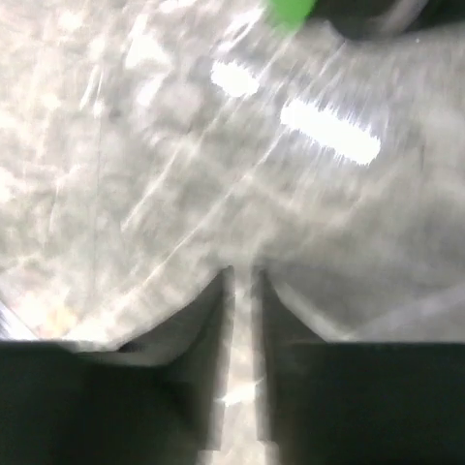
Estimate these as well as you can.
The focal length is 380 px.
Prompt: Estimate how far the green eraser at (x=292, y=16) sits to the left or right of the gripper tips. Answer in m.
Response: 0.016 metres right to line up with the green eraser at (x=292, y=16).

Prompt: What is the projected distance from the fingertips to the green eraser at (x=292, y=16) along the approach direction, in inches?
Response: About 1.6 inches along the axis.

